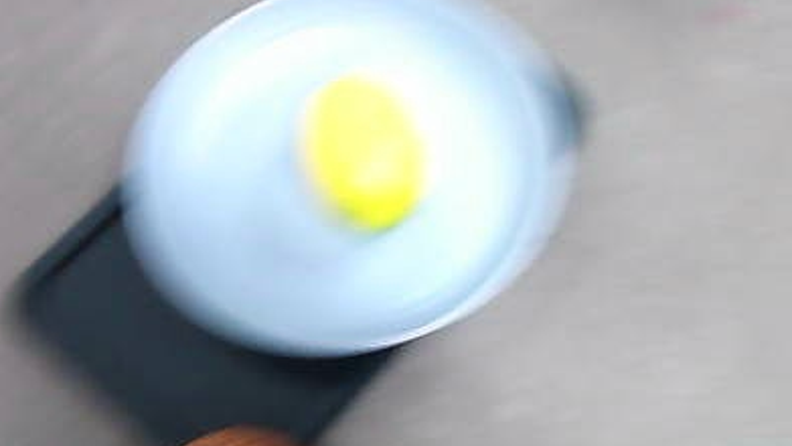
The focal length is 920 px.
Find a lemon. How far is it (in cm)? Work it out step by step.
Pixel: (363, 151)
Edges: (328, 83), (399, 224)
Apparent size = sqrt((399 - 328)^2 + (224 - 83)^2) = 158 px
True size: about 7.2 cm
Distance = focal length * true size / apparent size = 920 * 7.2 / 158 = 41.9 cm
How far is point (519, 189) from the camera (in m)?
0.45
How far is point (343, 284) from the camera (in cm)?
44.6
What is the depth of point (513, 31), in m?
0.49
